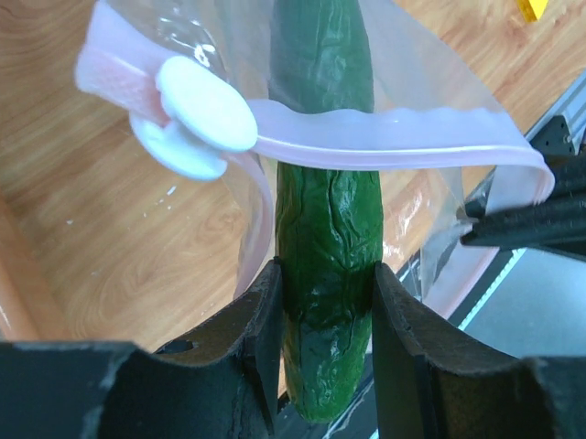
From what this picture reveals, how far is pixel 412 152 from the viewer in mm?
98

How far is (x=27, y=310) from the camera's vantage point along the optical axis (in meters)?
0.142

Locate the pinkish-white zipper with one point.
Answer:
(378, 128)

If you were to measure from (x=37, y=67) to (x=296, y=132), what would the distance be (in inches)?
9.56

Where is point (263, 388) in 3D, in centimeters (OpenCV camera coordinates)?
(-0.6, 3.8, 8.9)

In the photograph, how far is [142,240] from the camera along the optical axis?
31.1 cm

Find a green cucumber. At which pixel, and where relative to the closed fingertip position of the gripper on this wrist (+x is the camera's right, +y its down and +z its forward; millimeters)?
[328, 210], offset (-3, -22, -26)

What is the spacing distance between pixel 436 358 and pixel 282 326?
68 mm

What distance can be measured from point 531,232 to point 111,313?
0.293 m

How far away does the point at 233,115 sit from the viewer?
0.095 m

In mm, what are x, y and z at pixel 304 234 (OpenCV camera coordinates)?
(4, 5, 126)

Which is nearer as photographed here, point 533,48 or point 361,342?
point 361,342

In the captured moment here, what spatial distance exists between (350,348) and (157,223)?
8.51 inches

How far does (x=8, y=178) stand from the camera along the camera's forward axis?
0.272 meters

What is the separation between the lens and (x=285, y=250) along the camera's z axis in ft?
0.433

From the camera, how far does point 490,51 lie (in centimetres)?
43.5

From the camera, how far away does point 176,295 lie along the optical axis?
0.327 meters

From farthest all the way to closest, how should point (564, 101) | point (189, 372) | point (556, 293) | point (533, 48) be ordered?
point (556, 293) → point (564, 101) → point (533, 48) → point (189, 372)

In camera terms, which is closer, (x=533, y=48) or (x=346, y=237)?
(x=346, y=237)
